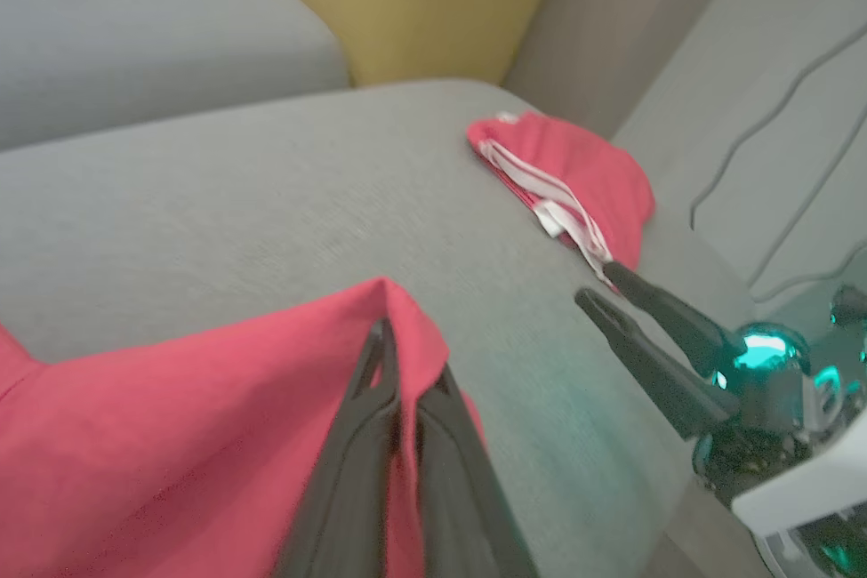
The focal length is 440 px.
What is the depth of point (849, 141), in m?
0.66
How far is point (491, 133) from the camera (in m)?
0.44
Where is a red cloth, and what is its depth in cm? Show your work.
Pixel: (568, 168)
Endpoints: (498, 115), (641, 240)
Size in the image = sqrt((641 - 498)**2 + (240 - 115)**2) = 190 px
Real size ~ 19.0 cm
Depth = focal length * real size / size in the image = 440 * 19.0 / 190 = 44.0 cm
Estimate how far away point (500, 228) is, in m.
0.39
